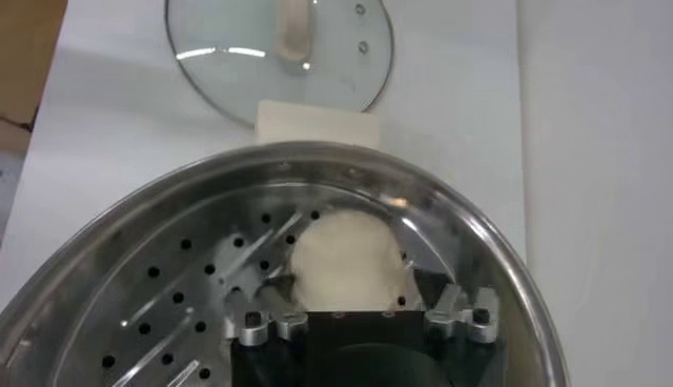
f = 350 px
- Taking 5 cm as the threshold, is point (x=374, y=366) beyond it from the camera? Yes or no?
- yes
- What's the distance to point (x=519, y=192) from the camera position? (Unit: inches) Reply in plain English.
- The distance between the lens and point (x=519, y=192) is 19.1 in.
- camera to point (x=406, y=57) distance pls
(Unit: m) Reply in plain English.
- Measured from the camera, point (x=406, y=57) is 0.477 m away.
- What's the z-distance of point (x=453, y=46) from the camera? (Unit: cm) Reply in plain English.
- The depth of point (x=453, y=46) is 50.3 cm.
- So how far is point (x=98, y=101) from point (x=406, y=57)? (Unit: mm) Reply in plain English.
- A straight line from point (x=98, y=101) to point (x=406, y=57) would be 379 mm long.
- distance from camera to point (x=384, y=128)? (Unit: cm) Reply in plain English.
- The distance between the lens and point (x=384, y=128) is 44.6 cm.
